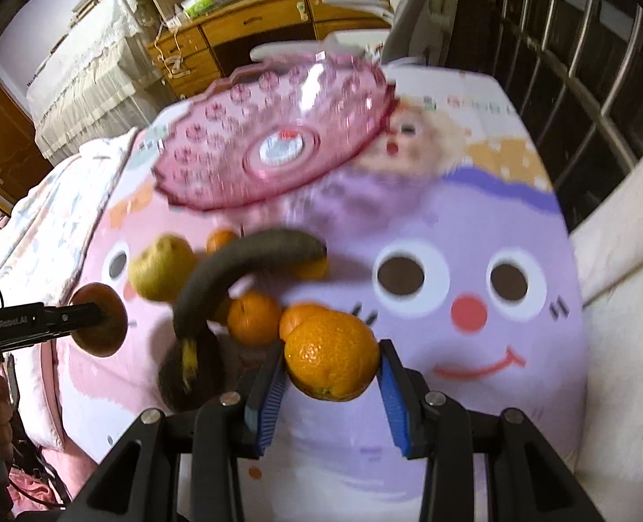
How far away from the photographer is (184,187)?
9.65 inches

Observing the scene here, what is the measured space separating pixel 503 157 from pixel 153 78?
164.2 cm

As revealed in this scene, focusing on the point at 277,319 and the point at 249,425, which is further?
the point at 277,319

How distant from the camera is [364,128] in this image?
0.243 meters

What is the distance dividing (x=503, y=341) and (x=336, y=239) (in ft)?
0.560

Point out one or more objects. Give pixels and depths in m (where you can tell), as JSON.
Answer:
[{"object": "dark banana", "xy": [241, 263], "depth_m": 0.197}, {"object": "wooden cabinet", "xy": [250, 26]}, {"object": "avocado", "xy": [206, 374], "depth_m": 0.172}, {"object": "pink glass fruit plate", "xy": [223, 165]}]

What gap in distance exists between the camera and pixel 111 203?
0.365 metres

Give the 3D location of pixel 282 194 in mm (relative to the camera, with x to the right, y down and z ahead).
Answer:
(-28, -48, 193)

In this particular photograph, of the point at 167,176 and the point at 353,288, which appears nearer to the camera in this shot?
the point at 353,288

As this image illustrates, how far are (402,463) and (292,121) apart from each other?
389 millimetres

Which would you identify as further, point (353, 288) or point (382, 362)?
point (353, 288)

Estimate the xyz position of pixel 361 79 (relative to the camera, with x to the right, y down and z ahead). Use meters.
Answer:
(0.044, -0.213, 0.266)

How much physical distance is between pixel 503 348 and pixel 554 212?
0.166 metres

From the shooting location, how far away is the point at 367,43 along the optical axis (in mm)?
678

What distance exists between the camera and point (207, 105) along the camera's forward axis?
30.6cm

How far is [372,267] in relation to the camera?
8.98 inches

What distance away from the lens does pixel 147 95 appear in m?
1.060

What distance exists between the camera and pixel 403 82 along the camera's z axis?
0.334 m
